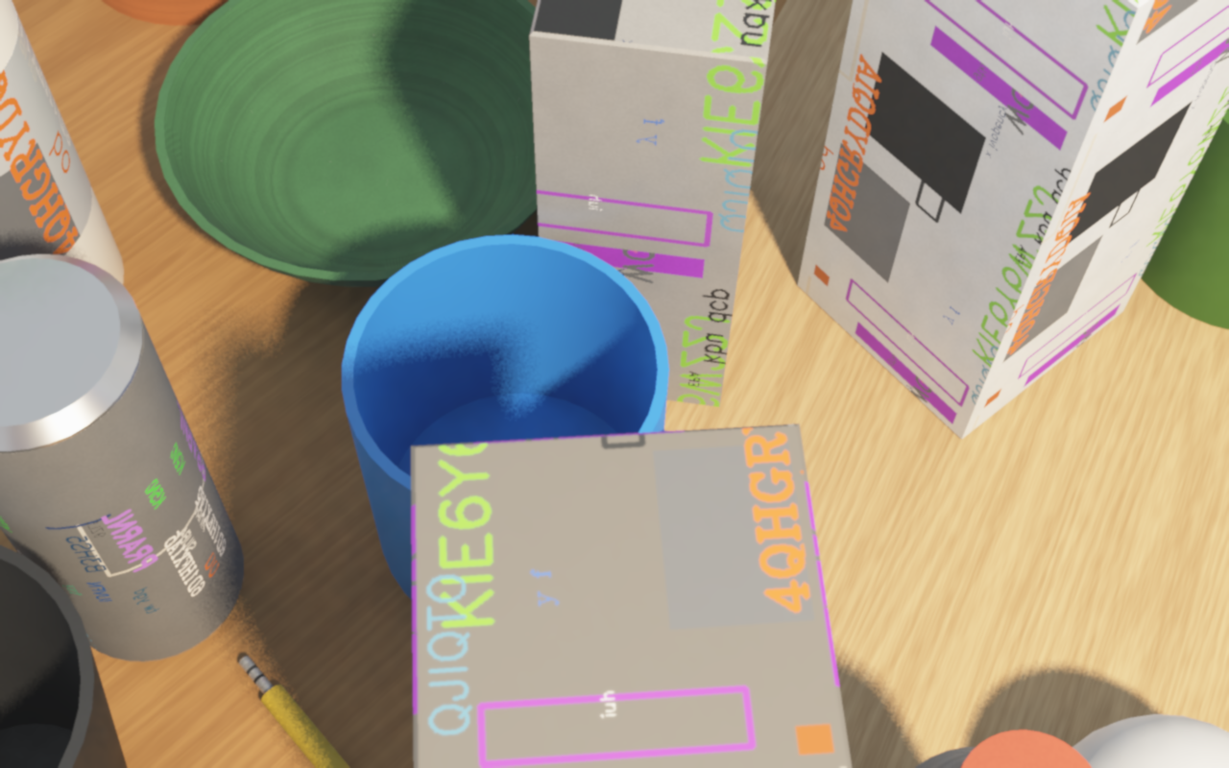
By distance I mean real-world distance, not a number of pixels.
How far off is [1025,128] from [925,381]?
0.408ft

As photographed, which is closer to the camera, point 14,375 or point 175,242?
point 14,375

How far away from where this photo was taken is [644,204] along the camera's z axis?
42.3cm

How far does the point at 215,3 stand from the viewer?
58.4cm

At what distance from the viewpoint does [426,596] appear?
26.1 cm

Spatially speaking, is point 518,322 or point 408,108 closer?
point 518,322

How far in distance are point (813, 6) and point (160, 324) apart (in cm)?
26.5

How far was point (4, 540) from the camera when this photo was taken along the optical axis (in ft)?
1.580

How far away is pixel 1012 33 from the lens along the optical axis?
1.234 feet

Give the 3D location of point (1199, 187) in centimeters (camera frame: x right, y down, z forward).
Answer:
(17.9, -6.0, 48.8)

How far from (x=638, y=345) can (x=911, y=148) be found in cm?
9.1

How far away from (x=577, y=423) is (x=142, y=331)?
16.5 centimetres

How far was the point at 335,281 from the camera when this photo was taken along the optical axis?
48.8cm

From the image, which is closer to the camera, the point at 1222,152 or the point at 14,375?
the point at 14,375

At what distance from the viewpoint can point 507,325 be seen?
18.53 inches

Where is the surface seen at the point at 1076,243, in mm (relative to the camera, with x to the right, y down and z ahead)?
(125, -38, 434)

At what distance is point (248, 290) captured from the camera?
530 mm
